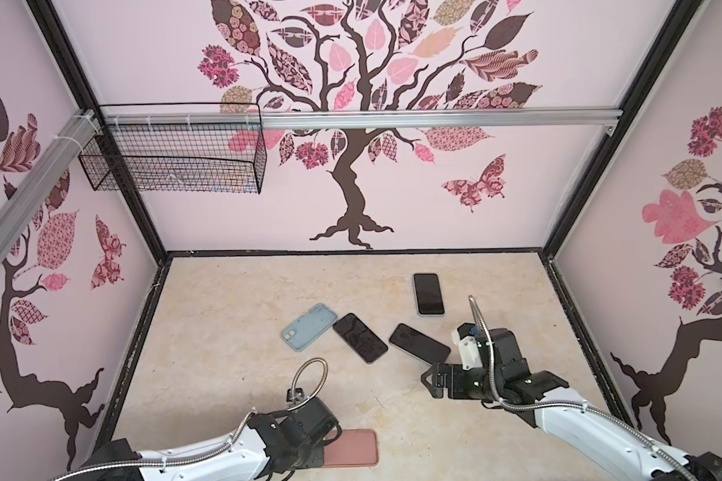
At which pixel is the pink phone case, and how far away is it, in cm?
(428, 299), 114.0 cm
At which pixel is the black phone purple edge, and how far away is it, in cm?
(368, 351), 100.1 cm
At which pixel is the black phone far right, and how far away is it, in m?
(423, 347), 1.036 m
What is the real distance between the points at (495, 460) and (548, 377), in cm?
30.9
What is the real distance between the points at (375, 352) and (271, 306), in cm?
31.5
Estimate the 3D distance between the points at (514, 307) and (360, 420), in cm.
53.6
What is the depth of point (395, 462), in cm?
85.5
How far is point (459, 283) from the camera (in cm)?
116.6
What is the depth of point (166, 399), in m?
0.94
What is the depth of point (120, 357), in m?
1.06
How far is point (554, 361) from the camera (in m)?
1.01
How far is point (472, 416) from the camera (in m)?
0.92
